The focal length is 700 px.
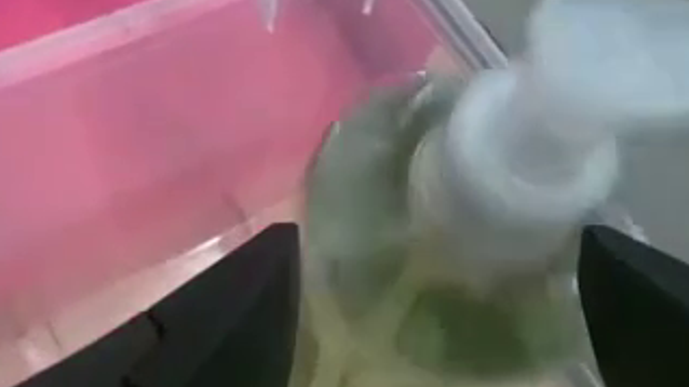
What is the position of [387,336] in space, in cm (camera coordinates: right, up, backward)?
(0.8, -2.4, -12.1)

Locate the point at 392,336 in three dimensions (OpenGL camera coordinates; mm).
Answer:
(8, -24, -121)

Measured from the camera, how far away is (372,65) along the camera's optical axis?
0.24m

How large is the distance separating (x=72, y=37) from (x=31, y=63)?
0.040 ft

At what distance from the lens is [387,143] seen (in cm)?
12.2

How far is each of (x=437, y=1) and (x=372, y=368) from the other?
0.12 meters

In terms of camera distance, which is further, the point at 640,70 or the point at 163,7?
the point at 163,7

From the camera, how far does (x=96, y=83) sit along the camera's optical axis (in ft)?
0.64

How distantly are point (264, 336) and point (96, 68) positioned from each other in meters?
0.13

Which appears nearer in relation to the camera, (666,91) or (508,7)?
(666,91)

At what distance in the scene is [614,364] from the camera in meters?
0.09

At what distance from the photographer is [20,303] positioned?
27.2cm

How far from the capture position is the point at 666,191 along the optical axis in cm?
133.9

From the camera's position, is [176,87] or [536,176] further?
[176,87]

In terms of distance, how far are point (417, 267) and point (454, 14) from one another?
4.63 inches

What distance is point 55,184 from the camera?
21.9 cm

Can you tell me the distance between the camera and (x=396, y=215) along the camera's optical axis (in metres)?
0.12
